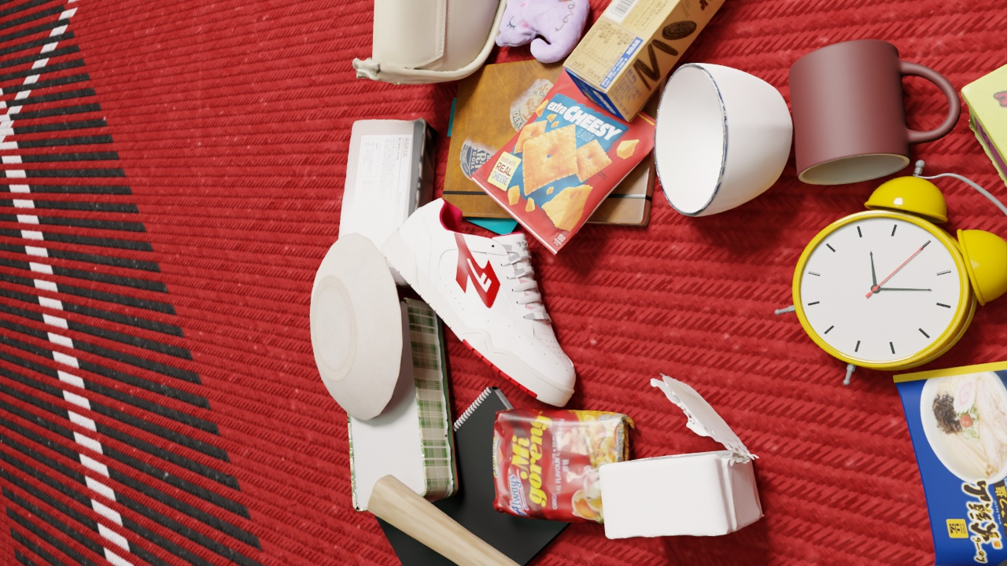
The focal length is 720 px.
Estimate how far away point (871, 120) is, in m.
0.477
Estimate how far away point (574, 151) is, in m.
0.638
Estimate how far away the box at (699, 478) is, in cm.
55.3
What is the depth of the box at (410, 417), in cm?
74.6
